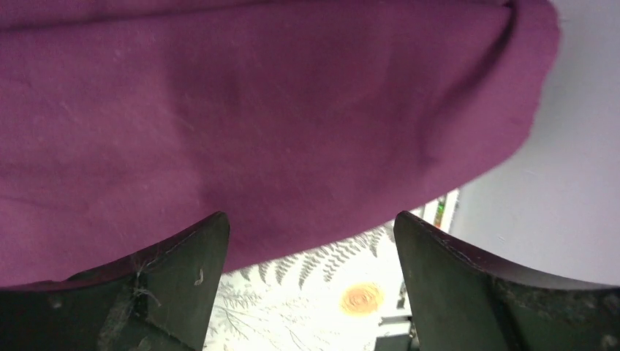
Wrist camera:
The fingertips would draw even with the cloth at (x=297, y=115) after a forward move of 7.6 cm.
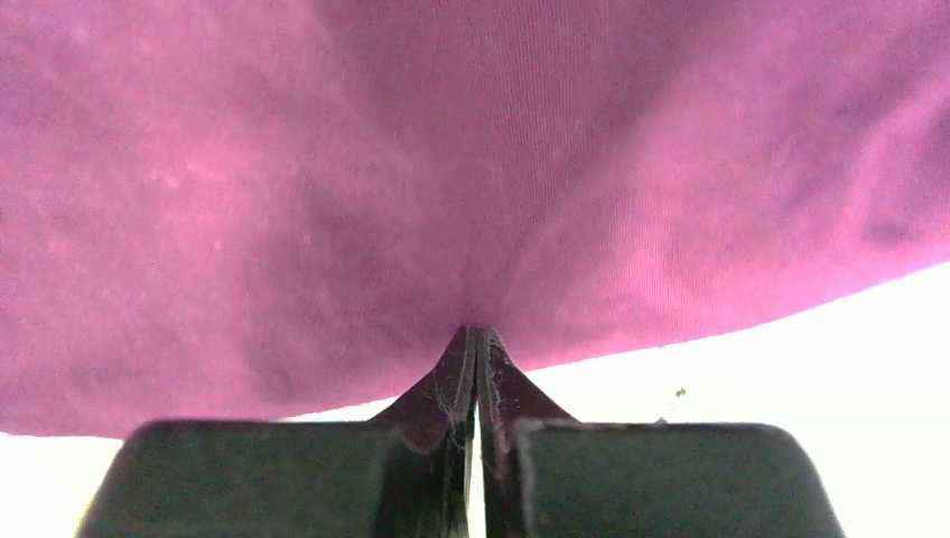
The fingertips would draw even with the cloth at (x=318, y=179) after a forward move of 1.5 cm.
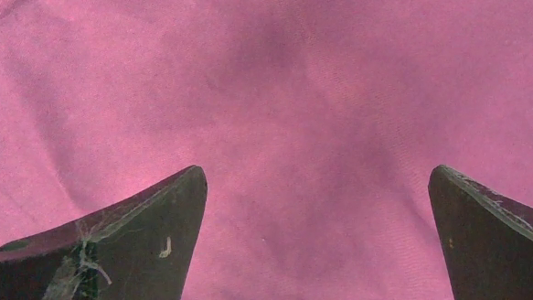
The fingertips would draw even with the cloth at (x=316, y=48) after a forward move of 11.2 cm.
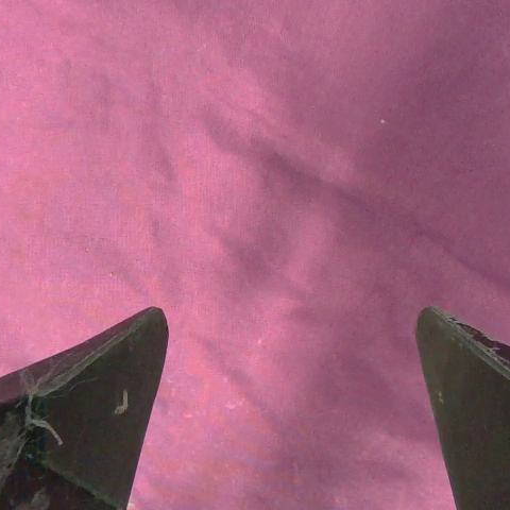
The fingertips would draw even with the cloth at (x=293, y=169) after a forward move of 9.1 cm.
